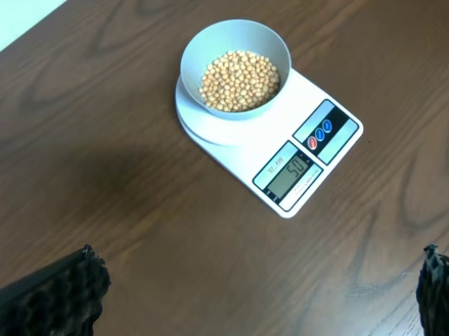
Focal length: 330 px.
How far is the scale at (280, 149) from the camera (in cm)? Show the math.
Real size ~ 15.4 cm
Edge pixels: (221, 164), (299, 73)
Apparent size = sqrt((299 - 221)**2 + (164 - 73)**2) = 120 px
Depth = focal length * real size / apparent size = 330 * 15.4 / 120 = 42.4 cm
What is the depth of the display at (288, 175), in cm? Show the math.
Real size ~ 5.2 cm
Edge pixels: (273, 193), (302, 160)
Apparent size = sqrt((302 - 273)**2 + (193 - 160)**2) = 44 px
Depth = focal length * real size / apparent size = 330 * 5.2 / 44 = 39.0 cm
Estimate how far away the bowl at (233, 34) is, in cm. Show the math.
Real size ~ 12.1 cm
Edge pixels: (181, 69), (289, 69)
Apparent size = 289 - 181 = 108 px
Depth = focal length * real size / apparent size = 330 * 12.1 / 108 = 37.0 cm
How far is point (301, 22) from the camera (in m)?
0.484
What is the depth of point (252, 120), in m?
0.389
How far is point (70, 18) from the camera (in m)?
0.494
